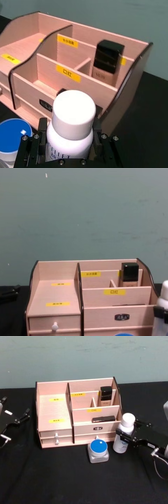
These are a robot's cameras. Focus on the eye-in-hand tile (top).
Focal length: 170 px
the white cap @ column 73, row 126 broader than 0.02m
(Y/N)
Y

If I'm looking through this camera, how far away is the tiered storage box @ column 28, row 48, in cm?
37.6cm

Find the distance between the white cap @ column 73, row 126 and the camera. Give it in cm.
12.2cm

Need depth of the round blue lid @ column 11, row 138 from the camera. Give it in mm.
223mm

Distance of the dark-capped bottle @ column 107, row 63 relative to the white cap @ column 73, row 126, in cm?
15.9cm

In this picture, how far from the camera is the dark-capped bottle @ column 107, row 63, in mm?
259mm

